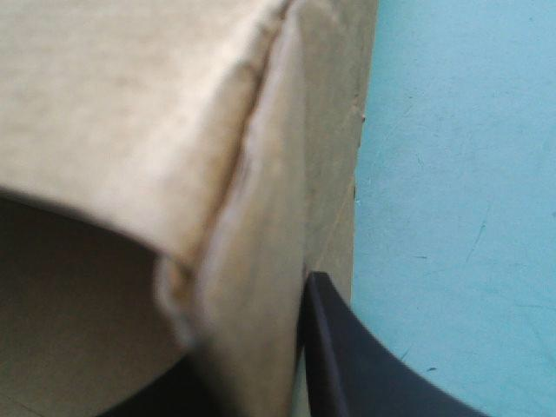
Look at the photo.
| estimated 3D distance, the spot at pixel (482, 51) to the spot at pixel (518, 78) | 3.5 cm |
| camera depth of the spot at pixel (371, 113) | 29.7 cm |
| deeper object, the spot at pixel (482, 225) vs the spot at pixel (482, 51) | the spot at pixel (482, 51) |
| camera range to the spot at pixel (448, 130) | 27.8 cm |
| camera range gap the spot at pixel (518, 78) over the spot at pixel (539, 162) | 4.1 cm |
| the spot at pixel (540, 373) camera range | 19.0 cm |
